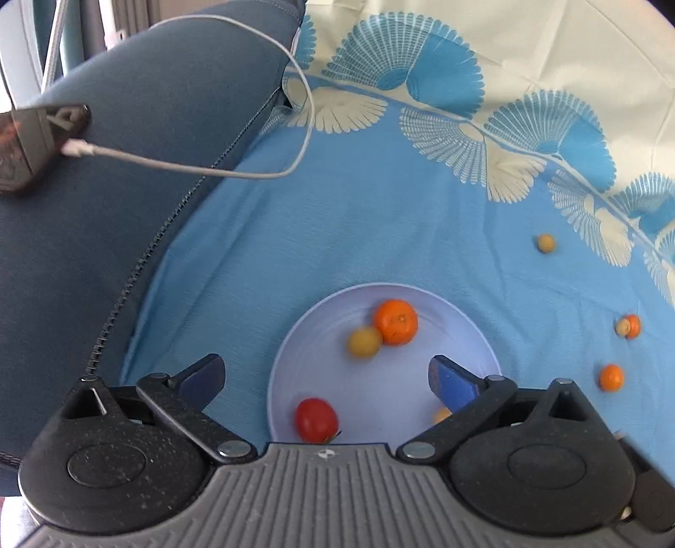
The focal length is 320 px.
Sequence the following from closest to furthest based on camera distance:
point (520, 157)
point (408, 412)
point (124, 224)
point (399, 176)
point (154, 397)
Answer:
1. point (154, 397)
2. point (124, 224)
3. point (408, 412)
4. point (399, 176)
5. point (520, 157)

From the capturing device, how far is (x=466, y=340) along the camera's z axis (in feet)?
0.841

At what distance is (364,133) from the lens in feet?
1.357

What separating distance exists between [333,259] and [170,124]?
0.624 ft

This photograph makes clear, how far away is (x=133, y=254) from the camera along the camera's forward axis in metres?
0.209

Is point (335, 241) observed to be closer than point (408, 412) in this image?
No

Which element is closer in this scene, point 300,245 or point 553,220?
point 300,245

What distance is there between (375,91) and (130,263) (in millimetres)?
442

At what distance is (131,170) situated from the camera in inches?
7.07

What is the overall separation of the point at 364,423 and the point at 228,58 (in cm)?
37.3

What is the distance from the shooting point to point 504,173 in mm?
414

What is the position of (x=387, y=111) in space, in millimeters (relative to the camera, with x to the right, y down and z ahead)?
(94, -275, 448)

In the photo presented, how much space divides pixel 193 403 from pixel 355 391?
6.12 inches

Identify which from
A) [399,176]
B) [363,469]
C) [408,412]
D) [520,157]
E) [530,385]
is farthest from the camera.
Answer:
[520,157]

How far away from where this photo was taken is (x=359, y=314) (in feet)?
0.843

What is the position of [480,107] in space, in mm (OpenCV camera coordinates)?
(247, -286, 412)

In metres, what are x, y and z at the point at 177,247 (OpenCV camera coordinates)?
(-0.141, -0.032, 0.268)

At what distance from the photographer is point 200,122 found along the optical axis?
0.797ft

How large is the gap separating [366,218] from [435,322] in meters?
0.131

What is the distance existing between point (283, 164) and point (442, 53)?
317 millimetres

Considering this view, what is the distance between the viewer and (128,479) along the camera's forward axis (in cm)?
4.3

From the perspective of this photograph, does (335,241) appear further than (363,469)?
Yes

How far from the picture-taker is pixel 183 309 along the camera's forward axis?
0.246 metres
